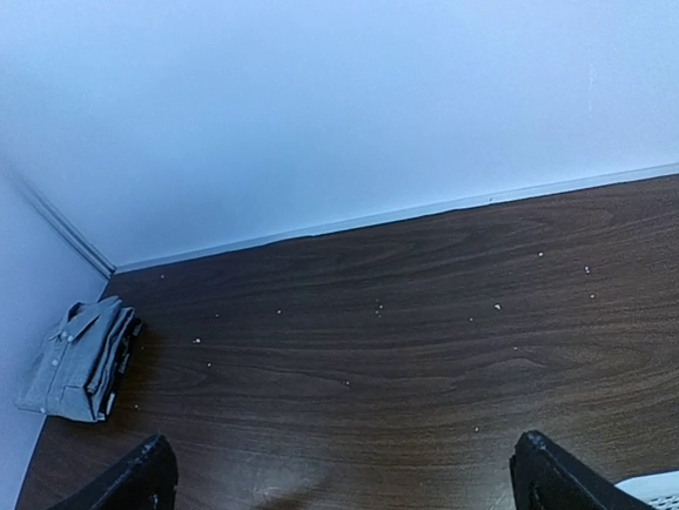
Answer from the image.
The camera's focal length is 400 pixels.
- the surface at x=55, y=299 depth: 704 mm
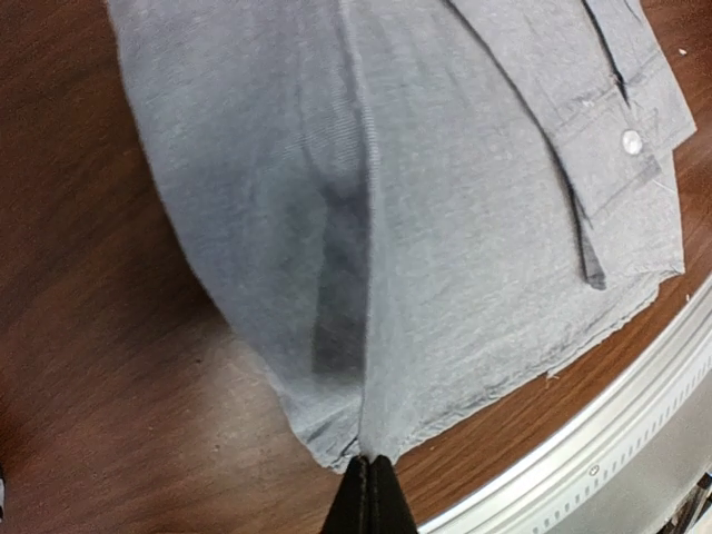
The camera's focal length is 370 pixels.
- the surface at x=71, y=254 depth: 108 mm
